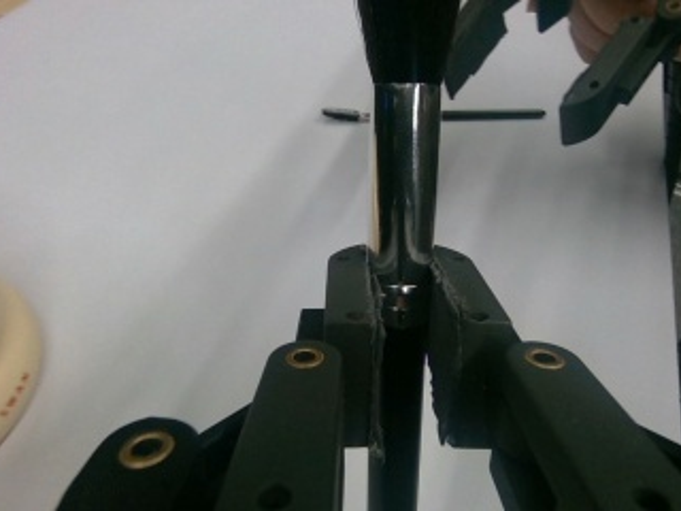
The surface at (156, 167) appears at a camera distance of 29 cm.
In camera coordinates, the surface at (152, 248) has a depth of 25 cm.
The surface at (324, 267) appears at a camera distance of 26 cm.
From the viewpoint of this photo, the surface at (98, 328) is 22 cm away.
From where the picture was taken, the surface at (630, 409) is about 22 cm away.
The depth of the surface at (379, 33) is 8 cm.
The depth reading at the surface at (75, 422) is 20 cm.
